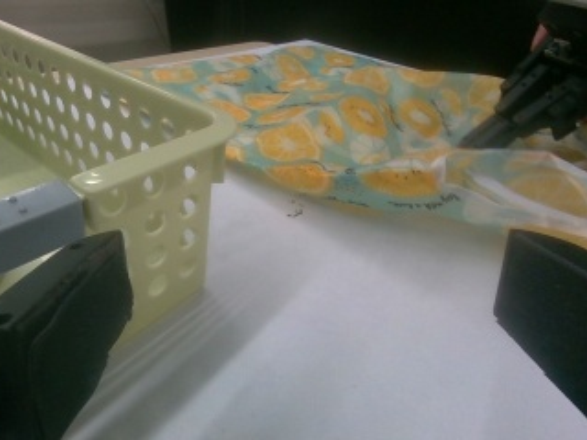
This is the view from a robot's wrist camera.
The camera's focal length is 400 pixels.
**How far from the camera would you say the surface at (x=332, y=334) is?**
17.4cm.

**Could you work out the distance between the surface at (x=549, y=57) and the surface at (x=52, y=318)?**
35.0cm.

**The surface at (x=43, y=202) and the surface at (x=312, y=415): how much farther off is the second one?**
5.5cm.

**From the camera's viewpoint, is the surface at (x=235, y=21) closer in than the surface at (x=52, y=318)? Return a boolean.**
False

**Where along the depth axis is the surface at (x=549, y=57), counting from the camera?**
29.5cm.

